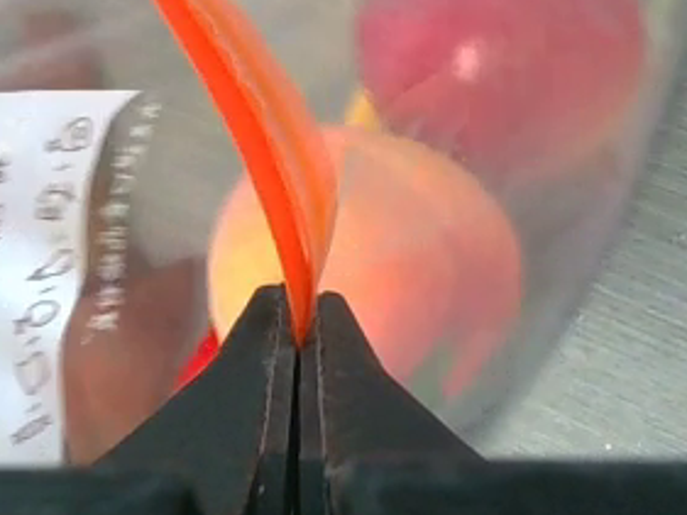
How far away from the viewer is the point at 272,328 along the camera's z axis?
0.122 metres

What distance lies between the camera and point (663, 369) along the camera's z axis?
14.70 inches

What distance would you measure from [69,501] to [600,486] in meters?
0.018

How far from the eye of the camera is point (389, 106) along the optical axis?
39.0 cm

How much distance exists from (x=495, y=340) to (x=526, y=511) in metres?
0.363

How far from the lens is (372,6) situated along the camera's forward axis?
0.389 metres

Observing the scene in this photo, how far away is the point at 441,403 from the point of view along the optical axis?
401mm

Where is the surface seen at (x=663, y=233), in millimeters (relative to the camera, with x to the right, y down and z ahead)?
(121, -10, 367)

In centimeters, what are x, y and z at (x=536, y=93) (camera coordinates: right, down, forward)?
(7.5, -6.4, 37.3)

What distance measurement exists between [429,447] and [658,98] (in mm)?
307

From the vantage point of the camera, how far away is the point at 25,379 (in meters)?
0.247

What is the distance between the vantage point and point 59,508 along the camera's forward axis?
33mm

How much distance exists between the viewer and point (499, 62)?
37.5 cm

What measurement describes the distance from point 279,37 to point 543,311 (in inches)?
6.20

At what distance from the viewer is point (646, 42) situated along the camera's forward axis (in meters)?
0.360

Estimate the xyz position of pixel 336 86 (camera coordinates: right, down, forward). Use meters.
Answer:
(-0.003, -0.072, 0.396)
